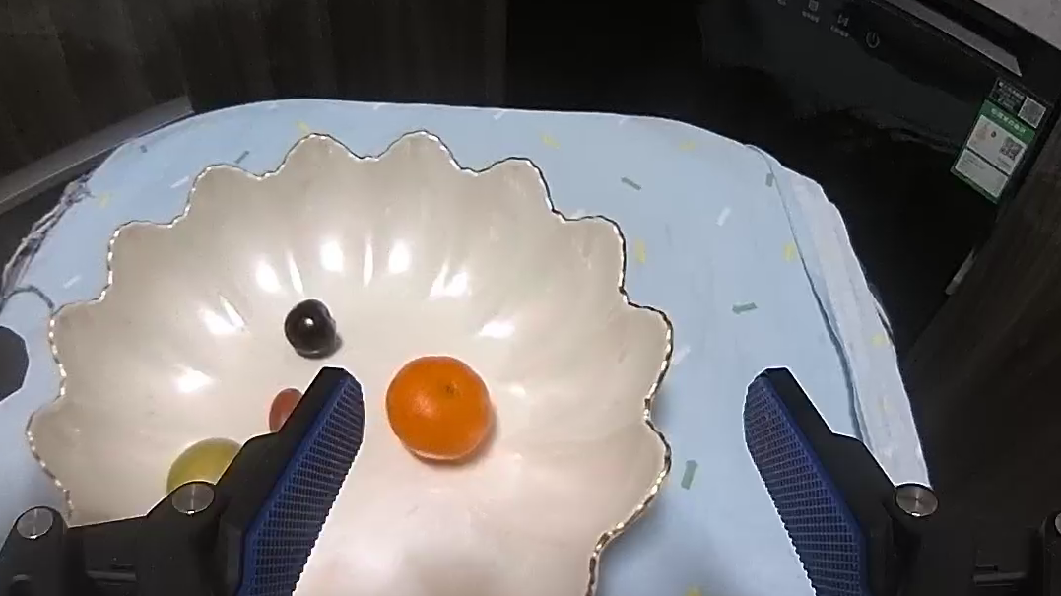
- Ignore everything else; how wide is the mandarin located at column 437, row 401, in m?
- 0.045 metres
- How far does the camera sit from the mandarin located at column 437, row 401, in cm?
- 24.3 centimetres
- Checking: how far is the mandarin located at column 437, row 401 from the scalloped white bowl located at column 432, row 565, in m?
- 0.071 metres
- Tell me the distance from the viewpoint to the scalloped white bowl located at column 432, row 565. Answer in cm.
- 21.5 centimetres
